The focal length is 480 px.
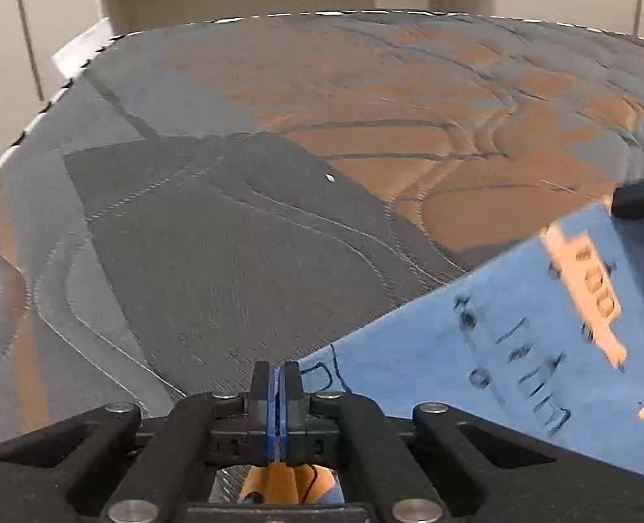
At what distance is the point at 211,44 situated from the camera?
2.569 ft

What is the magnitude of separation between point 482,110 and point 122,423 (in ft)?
1.78

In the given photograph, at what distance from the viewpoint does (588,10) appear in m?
1.50

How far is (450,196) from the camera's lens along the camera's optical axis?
1.243 ft

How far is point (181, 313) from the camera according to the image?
0.900 feet

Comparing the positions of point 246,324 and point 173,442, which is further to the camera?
point 246,324

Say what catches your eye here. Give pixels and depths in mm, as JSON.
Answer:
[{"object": "mattress", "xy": [206, 225], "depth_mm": 343}, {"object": "blue pants", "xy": [516, 361], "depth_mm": 195}]

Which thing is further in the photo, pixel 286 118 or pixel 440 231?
pixel 286 118

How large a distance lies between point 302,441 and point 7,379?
0.708 feet

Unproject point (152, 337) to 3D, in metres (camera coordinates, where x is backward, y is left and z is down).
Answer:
(-0.259, 0.095, 0.043)

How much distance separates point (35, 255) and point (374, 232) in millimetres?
252

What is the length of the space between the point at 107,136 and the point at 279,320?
0.34m

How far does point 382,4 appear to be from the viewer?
5.927 feet

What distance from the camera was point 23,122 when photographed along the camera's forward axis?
4.680 feet

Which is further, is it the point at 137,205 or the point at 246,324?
the point at 137,205

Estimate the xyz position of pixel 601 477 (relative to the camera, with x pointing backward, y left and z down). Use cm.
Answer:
(-6.5, -4.7, 3.5)

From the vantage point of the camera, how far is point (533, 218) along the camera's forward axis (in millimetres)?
354

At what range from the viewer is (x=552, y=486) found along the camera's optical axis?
0.211 feet
